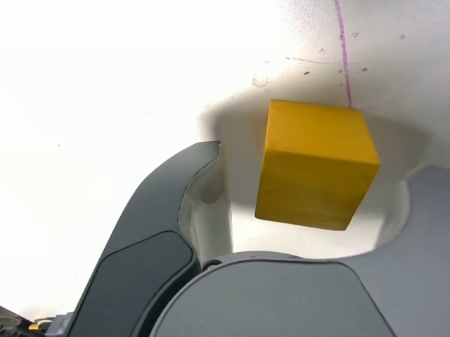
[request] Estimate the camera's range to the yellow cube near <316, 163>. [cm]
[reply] 9.4 cm
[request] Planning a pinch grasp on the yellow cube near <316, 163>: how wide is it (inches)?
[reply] 1.5 in
